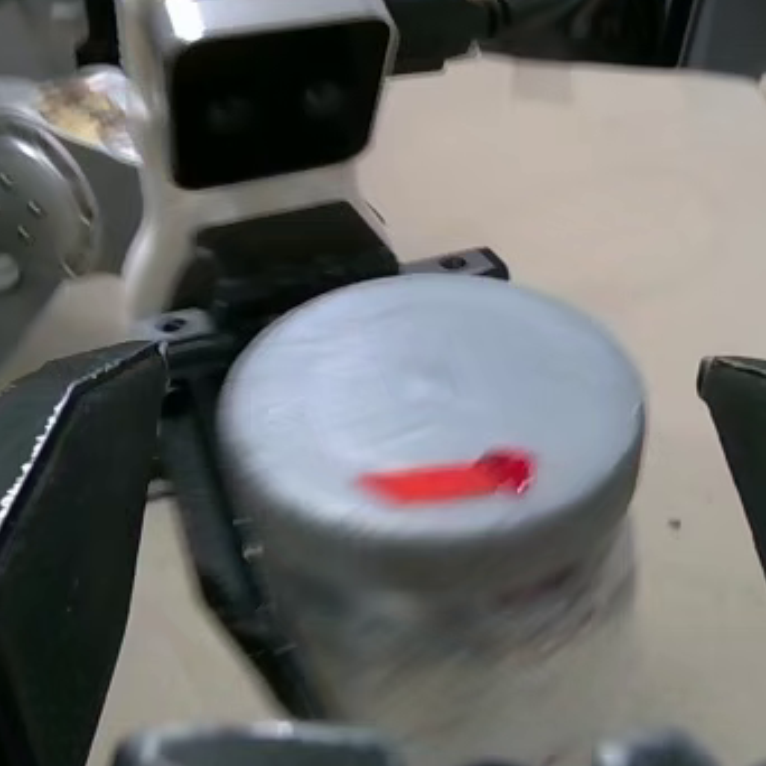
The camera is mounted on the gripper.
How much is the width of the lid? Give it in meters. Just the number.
0.049
